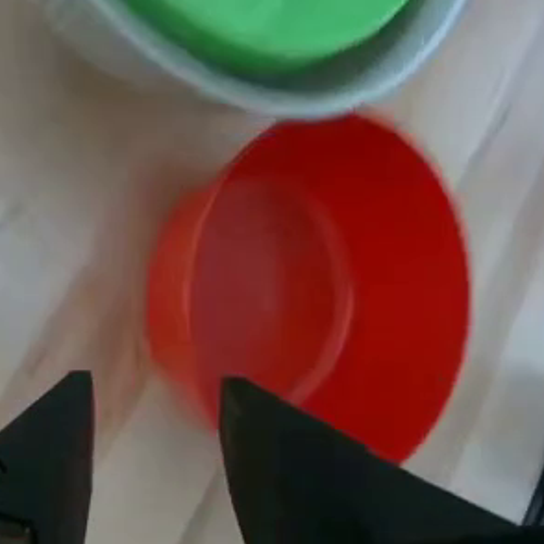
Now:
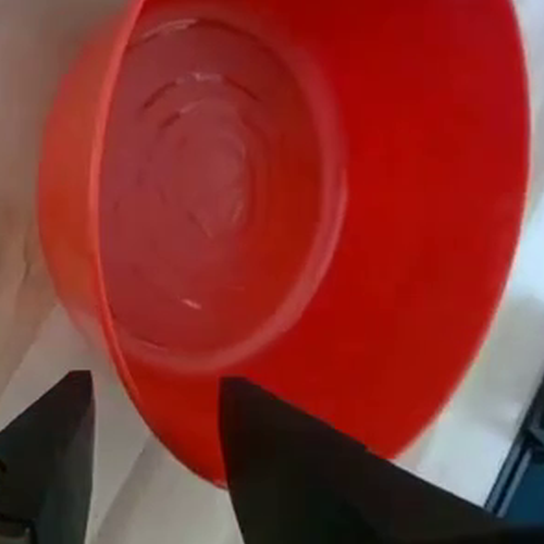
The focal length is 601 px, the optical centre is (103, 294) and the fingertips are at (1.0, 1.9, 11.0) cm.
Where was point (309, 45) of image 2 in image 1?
[325, 204]
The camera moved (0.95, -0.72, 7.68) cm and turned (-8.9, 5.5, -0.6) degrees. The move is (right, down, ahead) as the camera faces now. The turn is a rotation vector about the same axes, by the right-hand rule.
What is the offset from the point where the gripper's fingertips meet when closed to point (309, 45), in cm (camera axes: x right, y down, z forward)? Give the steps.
In image 1: (325, 204)
Lens distortion: small
With the camera's turn undone = (325, 204) rotated by (8.9, -5.5, 0.6) degrees = (269, 112)
Parallax in y = 112 - 45 = 67 px
Pixels from centre = 112 - 294 = -182 px
Depth = (focal length * move down - pixels from centre * move ahead) / parallax = (601 * (-0.72) - (-182) * 7.68) / 67 = (-432.72 - (-1397.76)) / 67 = 965.04 / 67 = 14.4 cm
Right of the camera = (x - centre x) * depth / focal length = (309 - 103) * 14.4 / 601 = 4.9 cm
Down from the camera = (y - centre y) * depth / focal length = (45 - 294) * 14.4 / 601 = -6.0 cm
Offset = (right, down, depth) - fingertips = (4.9, -6.0, 14.4) - (1.0, 1.9, 11.0) = (3.9, -7.9, 3.4) cm
Would closing now pinch that exact spot? no
